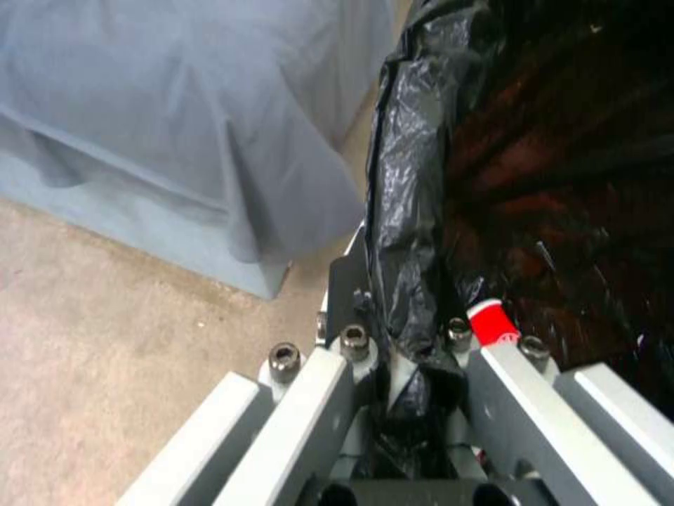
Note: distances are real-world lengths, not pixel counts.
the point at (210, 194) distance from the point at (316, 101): 5 inches
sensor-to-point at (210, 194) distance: 13 inches
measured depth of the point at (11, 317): 21 inches
